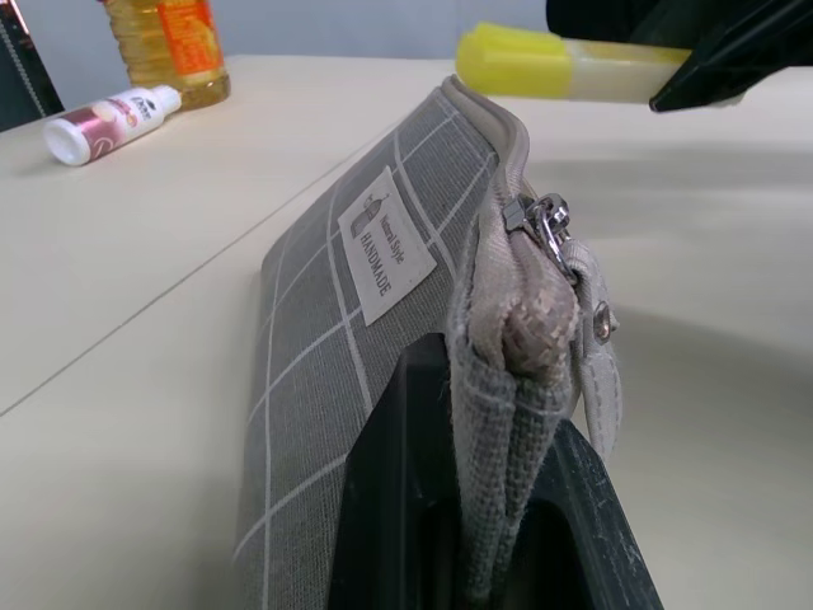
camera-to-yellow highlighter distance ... 0.167m.
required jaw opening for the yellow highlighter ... 0.019m.
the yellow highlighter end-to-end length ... 0.075m.
